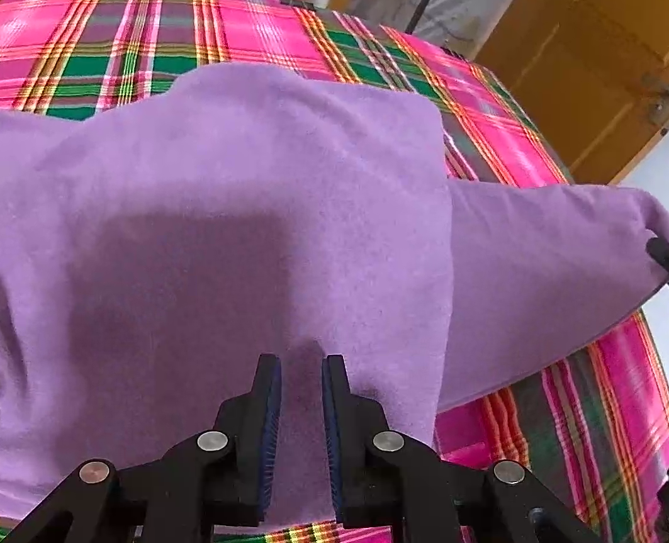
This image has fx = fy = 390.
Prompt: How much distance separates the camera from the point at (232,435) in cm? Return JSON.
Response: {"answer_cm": 8.1}

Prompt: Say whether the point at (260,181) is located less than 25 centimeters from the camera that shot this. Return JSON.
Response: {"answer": true}

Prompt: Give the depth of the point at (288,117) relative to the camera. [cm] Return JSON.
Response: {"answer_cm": 16.3}

